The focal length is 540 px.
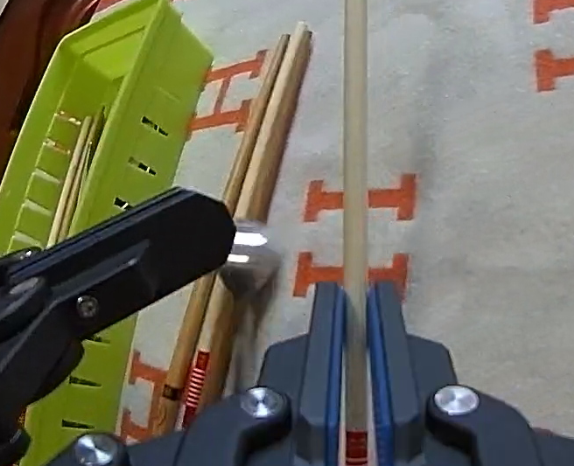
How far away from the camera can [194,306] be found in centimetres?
21.2

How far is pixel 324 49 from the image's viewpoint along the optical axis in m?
0.222

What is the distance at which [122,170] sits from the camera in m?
0.232

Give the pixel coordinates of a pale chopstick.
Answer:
[358, 78]

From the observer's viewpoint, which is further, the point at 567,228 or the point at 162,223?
the point at 567,228

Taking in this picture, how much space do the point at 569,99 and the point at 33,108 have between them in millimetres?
294

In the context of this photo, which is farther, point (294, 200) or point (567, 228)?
point (294, 200)

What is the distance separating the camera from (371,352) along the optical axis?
0.101 metres

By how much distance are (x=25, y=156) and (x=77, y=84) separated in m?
0.059

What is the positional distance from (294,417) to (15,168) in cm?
27.7

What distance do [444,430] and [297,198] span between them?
135 mm

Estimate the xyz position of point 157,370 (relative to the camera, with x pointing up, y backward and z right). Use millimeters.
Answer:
(-60, -223, -57)

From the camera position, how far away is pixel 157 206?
4.71 inches

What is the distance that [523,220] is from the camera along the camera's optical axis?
0.147 m

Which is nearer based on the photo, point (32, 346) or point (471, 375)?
point (32, 346)

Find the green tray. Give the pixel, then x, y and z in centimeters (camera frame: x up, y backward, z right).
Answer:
(140, 71), at (7.3, -23.5, -7.0)

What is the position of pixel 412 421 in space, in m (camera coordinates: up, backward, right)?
(-0.030, -0.078, 0.019)

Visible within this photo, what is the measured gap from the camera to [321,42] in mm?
225

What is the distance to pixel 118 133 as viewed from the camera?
0.228m
